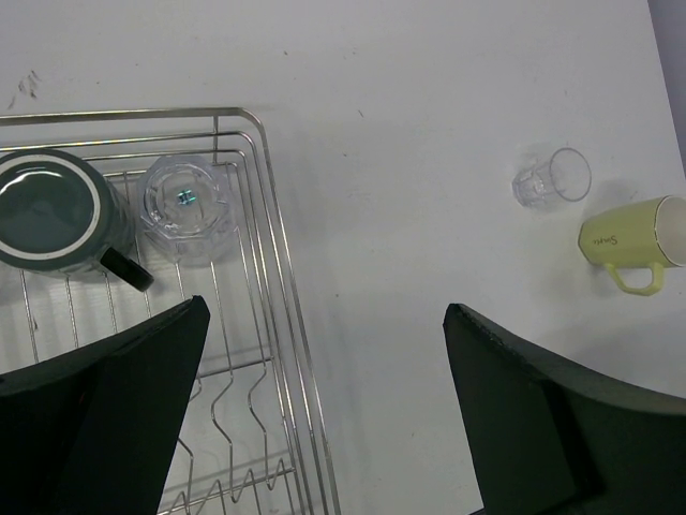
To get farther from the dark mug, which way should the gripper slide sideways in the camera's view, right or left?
Right

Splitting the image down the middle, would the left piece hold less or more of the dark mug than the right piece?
More

